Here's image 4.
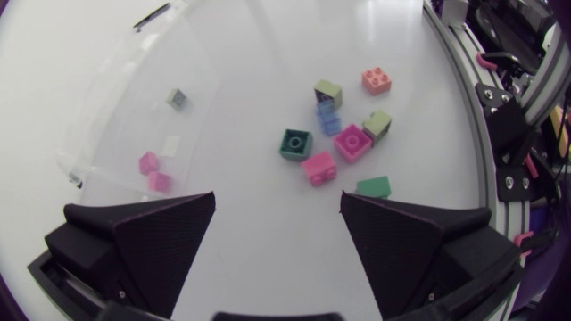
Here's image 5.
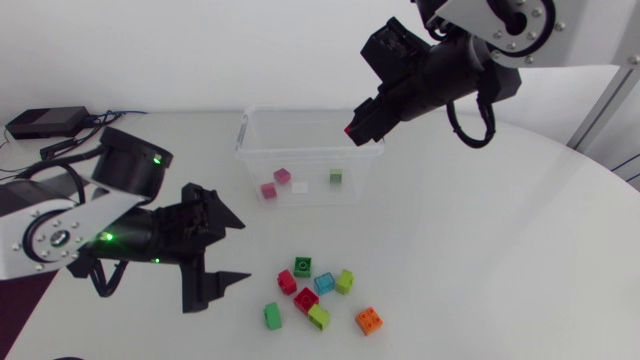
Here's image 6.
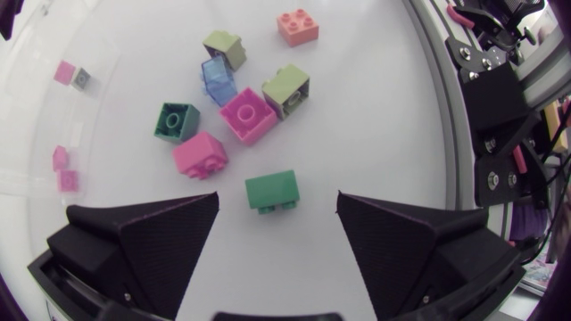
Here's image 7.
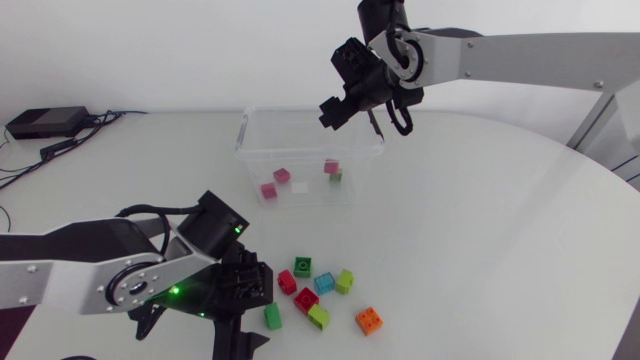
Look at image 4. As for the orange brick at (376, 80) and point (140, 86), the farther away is the orange brick at (376, 80).
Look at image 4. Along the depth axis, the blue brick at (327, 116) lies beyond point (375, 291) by 0.164 meters.
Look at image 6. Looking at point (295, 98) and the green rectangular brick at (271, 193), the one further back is point (295, 98).
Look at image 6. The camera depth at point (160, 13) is 0.235 meters.
